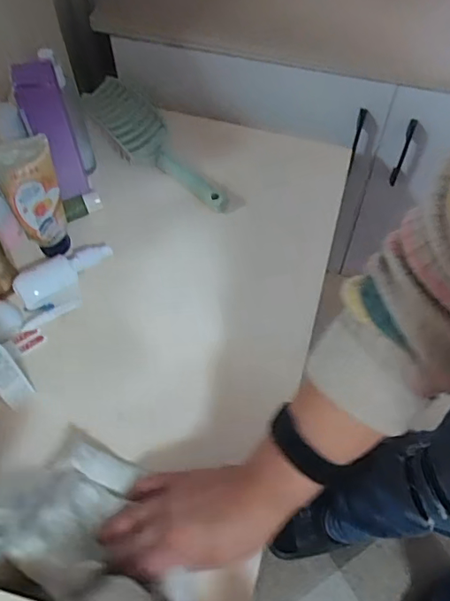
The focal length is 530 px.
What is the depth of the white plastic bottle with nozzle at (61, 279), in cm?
57.6
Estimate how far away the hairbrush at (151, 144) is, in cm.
66.1
